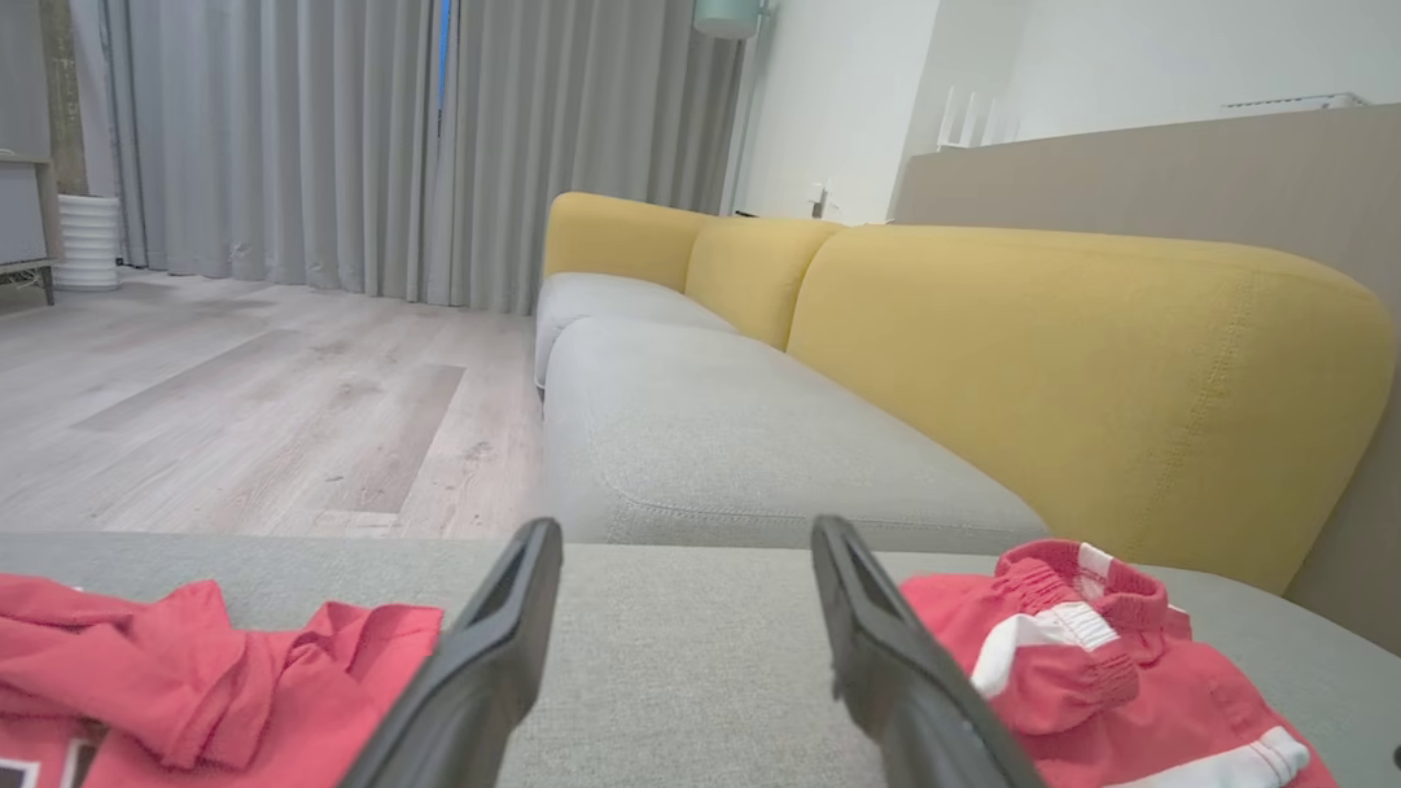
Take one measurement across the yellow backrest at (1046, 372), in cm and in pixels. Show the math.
Real size ≈ 110.3 cm
Endpoints: (794, 318), (1368, 441)
Size in the image = √((1368 - 794)² + (441 - 318)²) = 587 px
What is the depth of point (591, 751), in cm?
24.8
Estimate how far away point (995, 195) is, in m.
1.409
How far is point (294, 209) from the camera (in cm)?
307.2
